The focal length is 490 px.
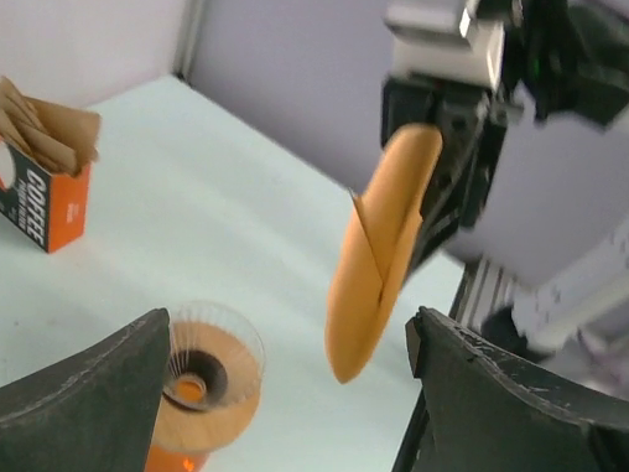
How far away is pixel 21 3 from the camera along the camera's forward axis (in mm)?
624

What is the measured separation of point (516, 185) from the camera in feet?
2.865

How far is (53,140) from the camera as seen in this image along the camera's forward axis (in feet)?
1.737

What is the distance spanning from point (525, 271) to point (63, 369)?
978mm

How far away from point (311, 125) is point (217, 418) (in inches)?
27.87

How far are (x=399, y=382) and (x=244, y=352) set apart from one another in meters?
0.311

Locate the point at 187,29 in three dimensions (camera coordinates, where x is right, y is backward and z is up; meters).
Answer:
(-0.256, -0.979, 0.415)

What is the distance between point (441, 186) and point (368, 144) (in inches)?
27.18

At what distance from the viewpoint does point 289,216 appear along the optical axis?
832 millimetres

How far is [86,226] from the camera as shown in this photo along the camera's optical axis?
25.74 inches

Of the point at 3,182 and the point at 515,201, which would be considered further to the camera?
the point at 515,201

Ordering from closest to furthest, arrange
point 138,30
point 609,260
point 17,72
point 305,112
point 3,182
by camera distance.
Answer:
1. point 609,260
2. point 3,182
3. point 17,72
4. point 138,30
5. point 305,112

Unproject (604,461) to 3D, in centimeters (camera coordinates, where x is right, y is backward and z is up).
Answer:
(3.5, -5.8, -2.7)

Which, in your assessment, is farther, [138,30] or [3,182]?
[138,30]

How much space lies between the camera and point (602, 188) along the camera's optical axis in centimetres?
81.7

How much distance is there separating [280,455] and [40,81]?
636 mm

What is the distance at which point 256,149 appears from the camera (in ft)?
3.049

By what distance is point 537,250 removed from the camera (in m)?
0.920

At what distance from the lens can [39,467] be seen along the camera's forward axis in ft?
0.230

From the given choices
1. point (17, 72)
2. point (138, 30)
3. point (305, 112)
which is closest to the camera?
point (17, 72)

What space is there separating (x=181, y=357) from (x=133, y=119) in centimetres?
56.6

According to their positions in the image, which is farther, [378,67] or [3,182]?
[378,67]

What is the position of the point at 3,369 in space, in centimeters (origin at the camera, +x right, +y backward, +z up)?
(-32.7, -48.6, -14.0)
